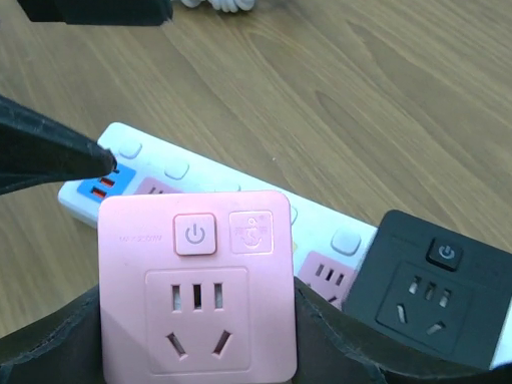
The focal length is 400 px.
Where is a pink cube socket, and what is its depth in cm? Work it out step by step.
Pixel: (196, 266)
Opposite edges: (101, 293), (293, 286)
Span in pixels = sqrt((293 - 101)^2 + (293 - 286)^2) = 192 px
Real span: about 5.7 cm
Depth = focal length * real span / span in pixels = 400 * 5.7 / 192 = 11.9 cm
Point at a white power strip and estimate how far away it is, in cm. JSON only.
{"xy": [154, 165], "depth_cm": 28.4}
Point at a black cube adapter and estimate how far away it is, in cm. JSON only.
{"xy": [432, 288], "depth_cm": 16.7}
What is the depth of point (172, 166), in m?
0.282
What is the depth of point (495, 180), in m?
0.273
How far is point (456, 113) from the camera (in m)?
0.300
